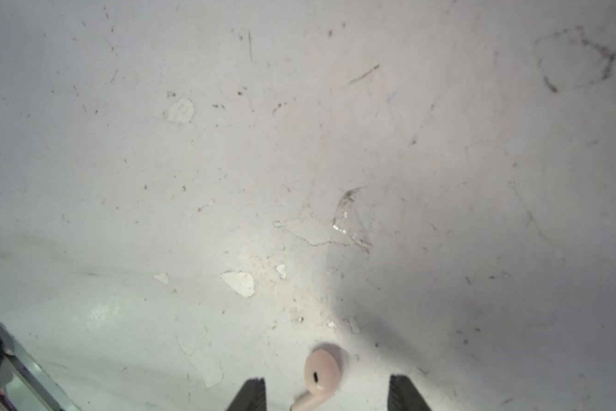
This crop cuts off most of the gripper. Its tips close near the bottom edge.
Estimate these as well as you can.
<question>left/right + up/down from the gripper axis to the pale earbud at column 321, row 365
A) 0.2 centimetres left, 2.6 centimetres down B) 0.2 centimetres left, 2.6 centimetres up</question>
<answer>A</answer>
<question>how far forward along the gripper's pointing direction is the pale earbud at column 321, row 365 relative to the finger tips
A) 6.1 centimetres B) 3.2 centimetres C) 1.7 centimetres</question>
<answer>B</answer>
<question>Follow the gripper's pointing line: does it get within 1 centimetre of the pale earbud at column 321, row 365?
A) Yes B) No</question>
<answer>B</answer>
